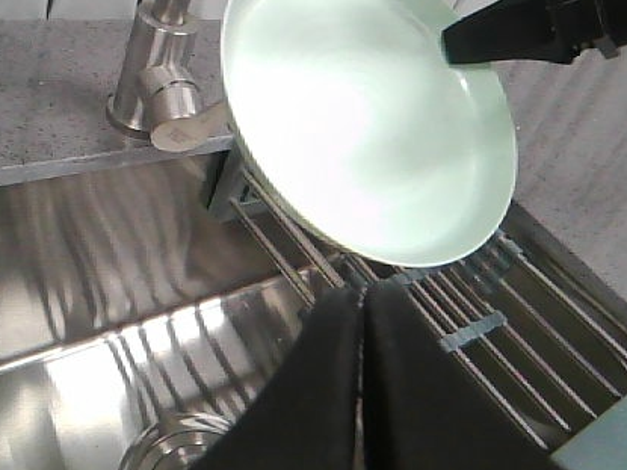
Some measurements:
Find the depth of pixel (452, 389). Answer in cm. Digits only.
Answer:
8.8
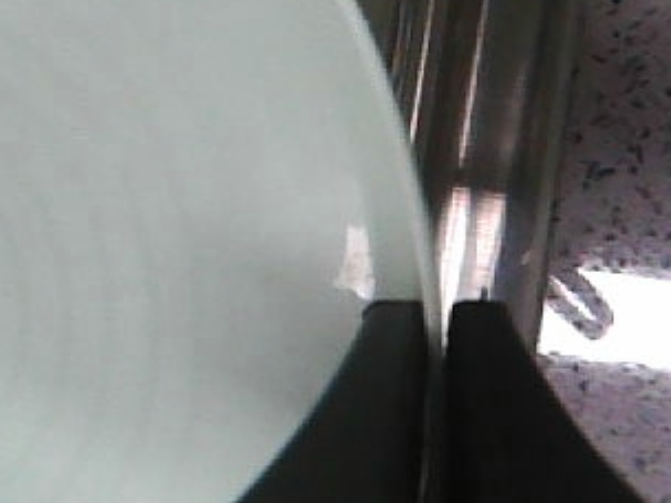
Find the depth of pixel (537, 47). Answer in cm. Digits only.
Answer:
17.7
